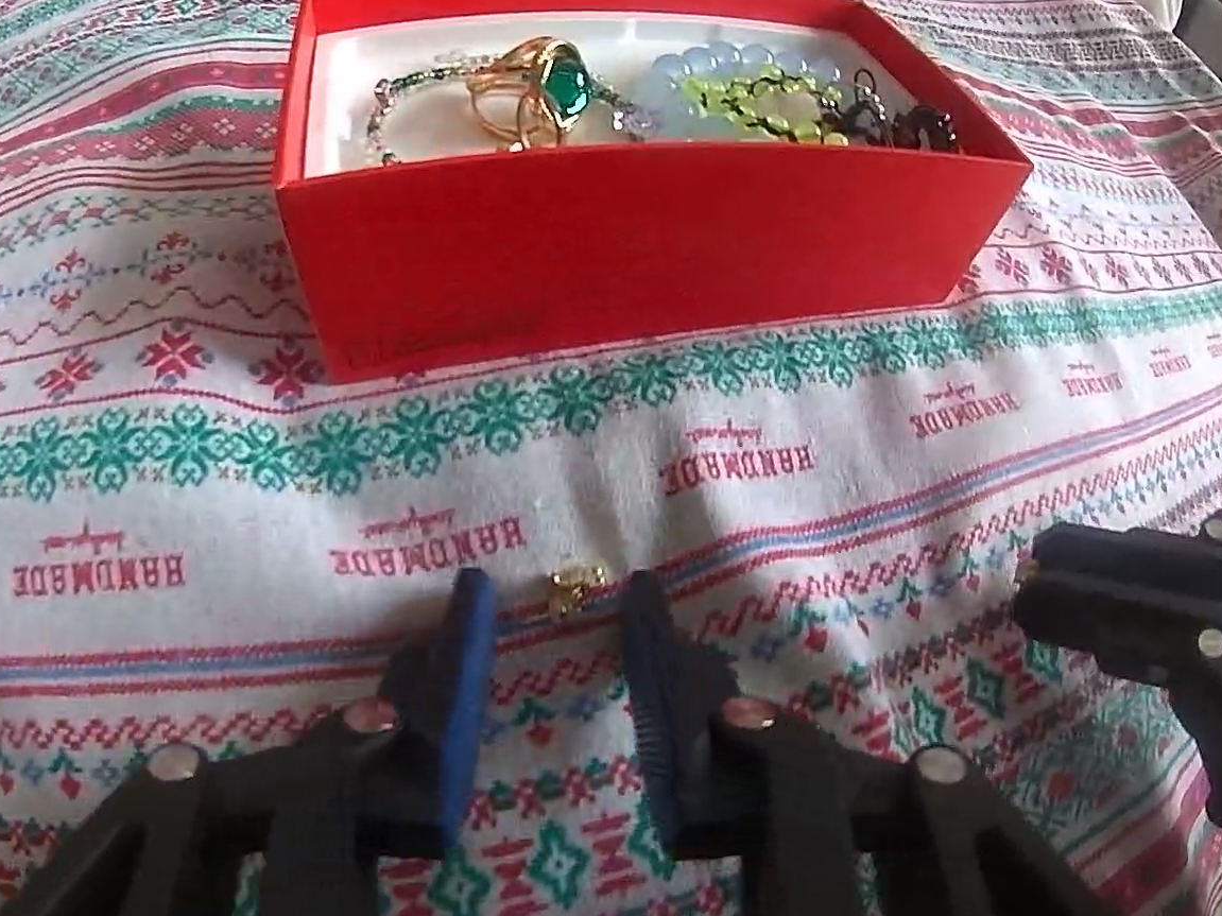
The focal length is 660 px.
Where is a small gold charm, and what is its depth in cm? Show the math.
Location: (567, 587)
Edge pixels: (548, 601), (603, 567)
Size in pixels = √((603 − 548)² + (601 − 567)²) = 65 px
True size ≈ 1.2 cm
Depth = focal length × true size ÷ size in pixels = 660 × 1.2 ÷ 65 = 12.2 cm
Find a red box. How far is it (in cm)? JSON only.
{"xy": [478, 257], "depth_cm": 11.8}
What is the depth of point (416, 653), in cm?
9.6
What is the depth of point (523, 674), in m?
0.113
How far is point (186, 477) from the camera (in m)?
0.112
